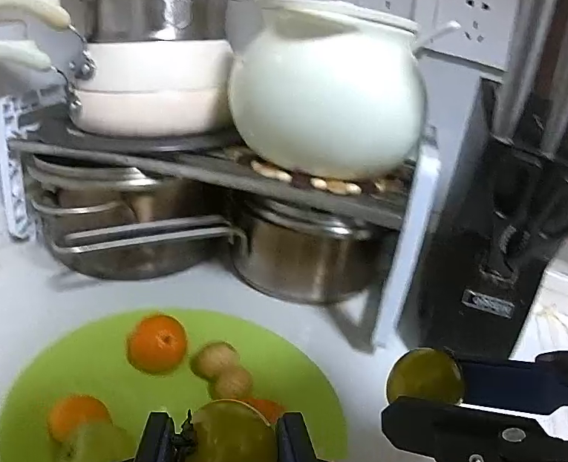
[INFO] estimated 3D distance, the white pot at column 325, row 96 to the small green fruit at column 227, row 454: 25.0 cm
[INFO] estimated 3D distance, the black knife block at column 512, row 220 to the metal rack at column 195, row 165: 24.2 cm
[INFO] estimated 3D distance, the point at column 219, row 442 to the green plate at column 304, row 399: 20.6 cm
